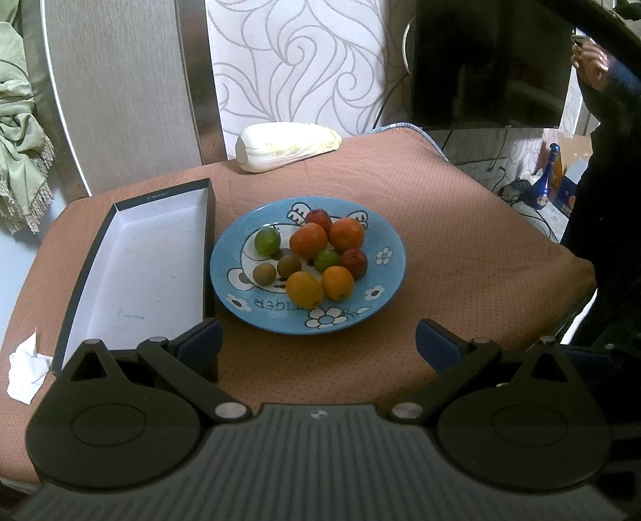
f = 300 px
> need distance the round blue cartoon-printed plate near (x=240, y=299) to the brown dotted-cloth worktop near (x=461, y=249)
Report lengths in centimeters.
They're about 26.8 centimeters apart.
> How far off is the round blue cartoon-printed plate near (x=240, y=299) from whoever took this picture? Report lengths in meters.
About 0.289 meters from the camera.
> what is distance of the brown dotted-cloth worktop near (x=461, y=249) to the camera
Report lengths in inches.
Somewhere near 13.7 inches.
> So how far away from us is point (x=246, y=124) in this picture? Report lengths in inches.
24.8 inches.
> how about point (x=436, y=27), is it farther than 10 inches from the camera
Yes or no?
yes
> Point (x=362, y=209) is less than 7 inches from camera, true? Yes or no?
no
